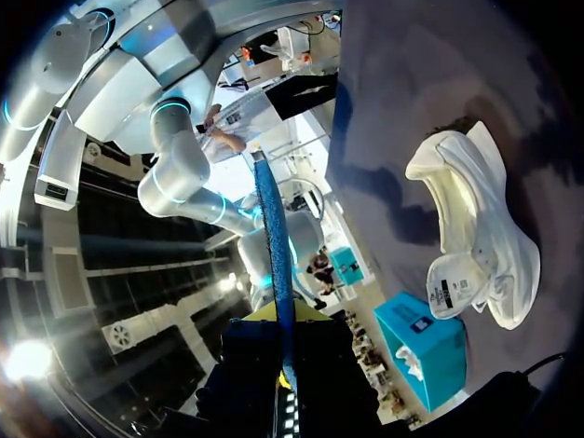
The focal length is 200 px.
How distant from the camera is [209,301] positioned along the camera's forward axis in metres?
5.598

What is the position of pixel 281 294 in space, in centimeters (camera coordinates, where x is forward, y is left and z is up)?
(7.9, 0.4, -3.2)

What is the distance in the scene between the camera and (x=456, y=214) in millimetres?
185

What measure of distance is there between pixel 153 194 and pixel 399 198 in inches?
22.57

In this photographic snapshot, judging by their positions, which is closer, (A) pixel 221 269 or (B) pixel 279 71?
(B) pixel 279 71

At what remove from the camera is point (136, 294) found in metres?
3.297

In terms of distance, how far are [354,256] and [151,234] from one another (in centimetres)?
536.5

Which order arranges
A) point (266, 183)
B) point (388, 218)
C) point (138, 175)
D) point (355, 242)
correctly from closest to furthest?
point (266, 183)
point (388, 218)
point (355, 242)
point (138, 175)

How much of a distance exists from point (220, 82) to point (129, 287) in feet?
15.056

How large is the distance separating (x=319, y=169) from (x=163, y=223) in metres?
4.817

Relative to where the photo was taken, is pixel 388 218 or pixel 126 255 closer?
pixel 388 218

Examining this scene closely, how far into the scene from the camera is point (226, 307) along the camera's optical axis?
620.4 centimetres

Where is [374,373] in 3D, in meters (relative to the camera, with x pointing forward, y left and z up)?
(5.698, -3.454, -6.269)

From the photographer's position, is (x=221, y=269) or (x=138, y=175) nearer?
(x=138, y=175)

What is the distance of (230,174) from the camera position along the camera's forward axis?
6.438ft

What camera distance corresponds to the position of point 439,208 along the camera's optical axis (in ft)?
0.635

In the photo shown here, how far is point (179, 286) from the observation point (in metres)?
4.744

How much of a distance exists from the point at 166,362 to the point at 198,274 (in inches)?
123.87

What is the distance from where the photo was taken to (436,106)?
0.186m

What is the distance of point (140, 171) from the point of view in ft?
15.434

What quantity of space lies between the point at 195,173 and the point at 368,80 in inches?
15.70

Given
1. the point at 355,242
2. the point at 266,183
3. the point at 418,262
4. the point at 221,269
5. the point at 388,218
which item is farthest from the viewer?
the point at 221,269

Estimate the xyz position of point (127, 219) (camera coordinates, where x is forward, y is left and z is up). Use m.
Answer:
(3.832, 4.309, 0.026)
